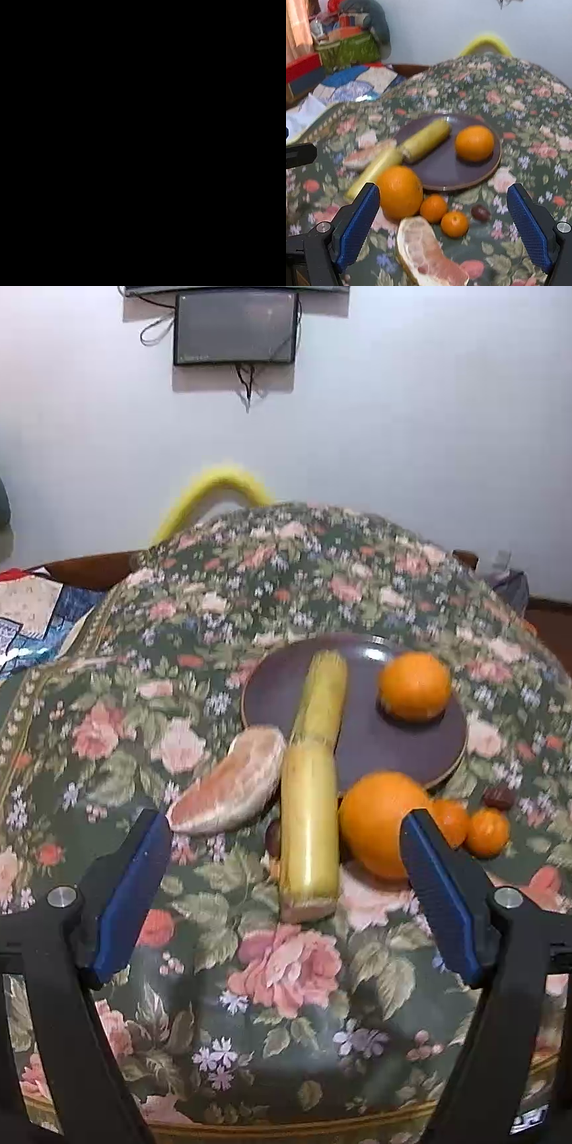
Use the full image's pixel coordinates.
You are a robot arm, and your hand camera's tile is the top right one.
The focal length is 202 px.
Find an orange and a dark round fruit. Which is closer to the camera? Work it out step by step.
Orange: pixel (474, 143), depth ≈ 30.8 cm
Dark round fruit: pixel (481, 212), depth ≈ 24.3 cm
Depths: 24.3 < 30.8
Answer: dark round fruit
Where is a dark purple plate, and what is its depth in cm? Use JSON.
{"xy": [448, 170], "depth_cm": 31.9}
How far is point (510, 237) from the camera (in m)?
0.220
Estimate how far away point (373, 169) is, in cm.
26.8
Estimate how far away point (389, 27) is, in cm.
156.9
